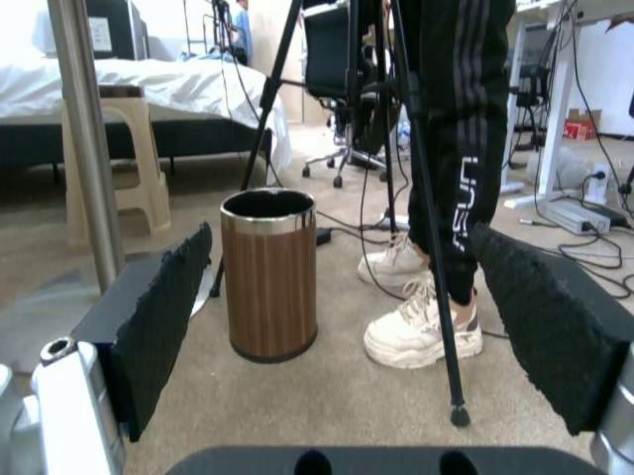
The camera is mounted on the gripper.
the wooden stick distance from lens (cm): Not in view
nearer the camera, the surface at (603, 268) or the brown wood-grain bin: brown wood-grain bin
